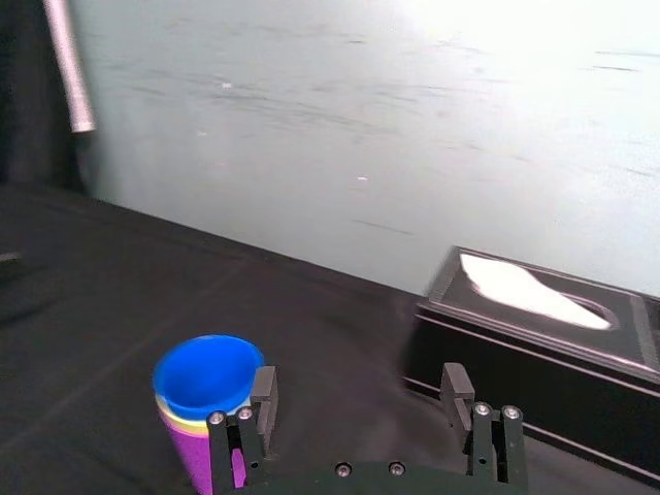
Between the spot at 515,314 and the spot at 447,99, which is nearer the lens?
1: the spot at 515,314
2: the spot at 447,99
1
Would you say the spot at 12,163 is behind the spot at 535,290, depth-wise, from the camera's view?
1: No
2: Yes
2
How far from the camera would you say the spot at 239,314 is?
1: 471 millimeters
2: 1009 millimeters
1
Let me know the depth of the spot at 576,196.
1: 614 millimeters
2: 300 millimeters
1
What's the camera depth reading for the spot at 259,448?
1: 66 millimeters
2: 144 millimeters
2
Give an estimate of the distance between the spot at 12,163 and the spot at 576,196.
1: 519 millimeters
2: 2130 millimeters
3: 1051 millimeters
3
